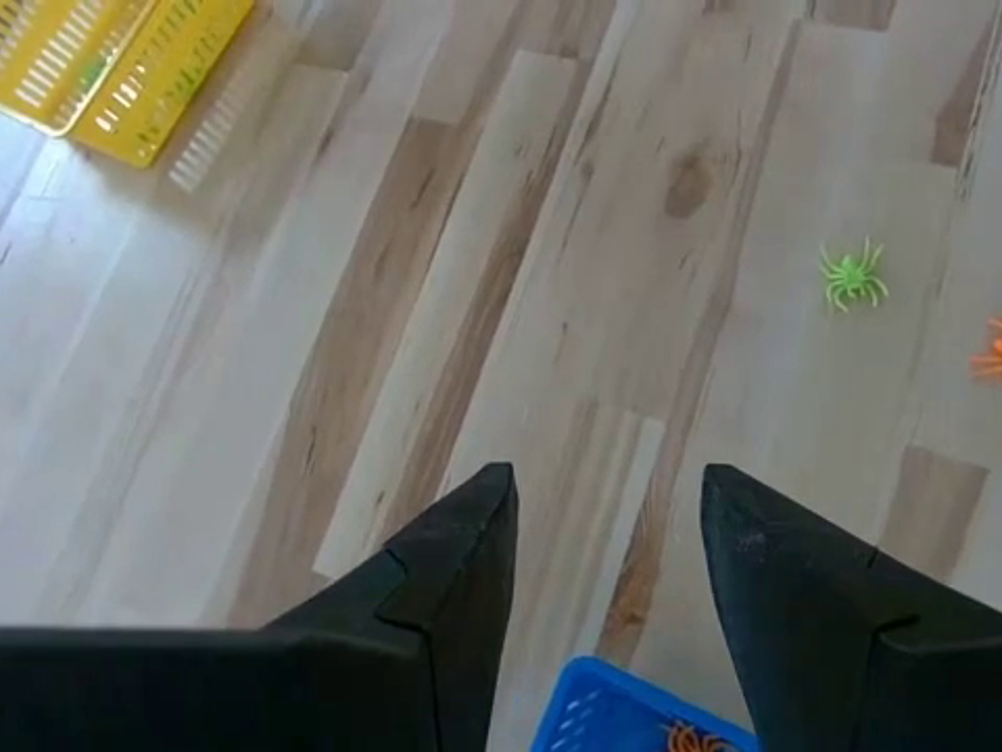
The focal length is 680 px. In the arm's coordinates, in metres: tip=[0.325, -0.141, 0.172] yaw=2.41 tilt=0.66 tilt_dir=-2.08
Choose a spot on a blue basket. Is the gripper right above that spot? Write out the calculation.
Blue basket: at (614, 713)
Spot straight below the gripper: (657, 552)
Gap right in the image ≈ -0.020 m
Gap up in the image ≈ -0.061 m
Image right, in the arm's axes = (cos(yaw), sin(yaw)) = (cos(2.41), sin(2.41)) = (-0.744, 0.668)
Image up, in the arm's axes = (-sin(yaw), cos(yaw)) = (-0.668, -0.744)
Move = gap right × image right + gap up × image up = -0.020 × (-0.744, 0.668) + (-0.061) × (-0.668, -0.744) = (0.056, 0.032) m
Target = tip + move = (0.325, -0.141) + (0.056, 0.032) = (0.381, -0.109) m
Distance to move = √(0.056² + 0.032²) = 0.064 m
Lined up (within 0.02 m)? 0.064 ≥ 0.02, so no
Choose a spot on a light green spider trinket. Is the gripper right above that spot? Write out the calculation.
Light green spider trinket: at (854, 285)
Spot straight below the gripper: (657, 552)
Gap right in the image ≈ 0.089 m
Gap up in the image ≈ 0.110 m
Image right, in the arm's axes = (cos(yaw), sin(yaw)) = (cos(2.41), sin(2.41)) = (-0.744, 0.668)
Image up, in the arm's axes = (-sin(yaw), cos(yaw)) = (-0.668, -0.744)
Move = gap right × image right + gap up × image up = 0.089 × (-0.744, 0.668) + 0.110 × (-0.668, -0.744) = (-0.140, -0.022) m
Target = tip + move = (0.325, -0.141) + (-0.140, -0.022) = (0.185, -0.163) m
Distance to move = √((-0.140)² + (-0.022)²) = 0.142 m
Lined up (within 0.02 m)? 0.142 ≥ 0.02, so no
